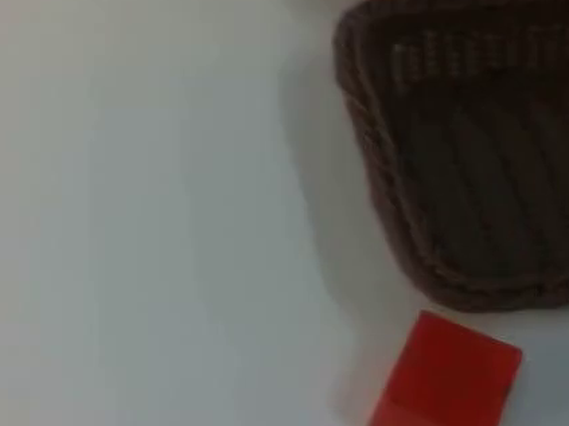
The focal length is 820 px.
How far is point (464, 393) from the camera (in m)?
0.35
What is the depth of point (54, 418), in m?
0.39
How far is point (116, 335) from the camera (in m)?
0.41
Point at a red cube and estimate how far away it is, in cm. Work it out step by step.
Location: (444, 393)
Opposite edges: (391, 369), (501, 418)
Size in the image = √((501 − 391)² + (418 − 369)²) = 120 px
True size ≈ 4.9 cm
Depth = focal length × true size ÷ size in the image = 820 × 4.9 ÷ 120 = 33.5 cm
